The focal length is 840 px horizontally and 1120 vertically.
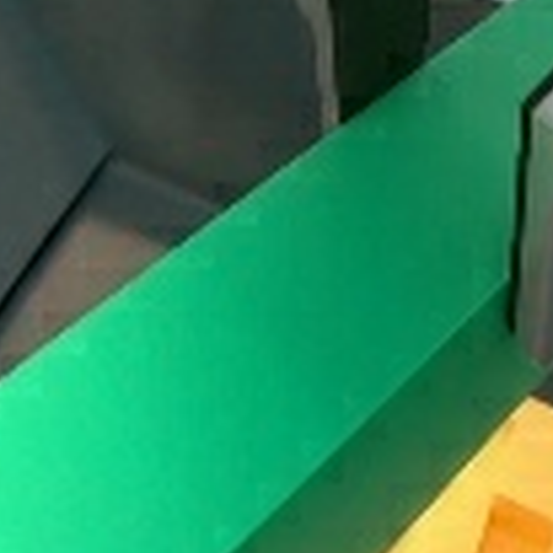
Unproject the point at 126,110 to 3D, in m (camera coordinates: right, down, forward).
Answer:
(-0.097, -0.082, 0.595)

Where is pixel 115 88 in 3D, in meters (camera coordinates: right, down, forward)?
(-0.103, -0.092, 0.591)

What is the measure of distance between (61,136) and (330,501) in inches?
20.39

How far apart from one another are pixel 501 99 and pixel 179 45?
0.417 metres

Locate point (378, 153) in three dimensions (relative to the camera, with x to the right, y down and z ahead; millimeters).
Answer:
(17, -15, 141)

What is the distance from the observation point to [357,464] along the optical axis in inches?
4.49

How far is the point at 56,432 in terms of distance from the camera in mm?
113

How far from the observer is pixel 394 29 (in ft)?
0.480

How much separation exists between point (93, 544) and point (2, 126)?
0.509m

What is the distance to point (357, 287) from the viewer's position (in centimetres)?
12.4

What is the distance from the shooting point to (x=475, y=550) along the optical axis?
0.390 metres

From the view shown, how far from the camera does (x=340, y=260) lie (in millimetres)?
128

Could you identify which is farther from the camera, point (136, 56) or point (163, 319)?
point (136, 56)

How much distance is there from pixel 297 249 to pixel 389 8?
38 millimetres

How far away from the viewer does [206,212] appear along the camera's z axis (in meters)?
0.586

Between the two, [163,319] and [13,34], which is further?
[13,34]

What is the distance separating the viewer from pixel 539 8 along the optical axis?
0.163 meters

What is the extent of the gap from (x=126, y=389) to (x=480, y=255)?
0.177 ft

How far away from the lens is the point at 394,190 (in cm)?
13.6
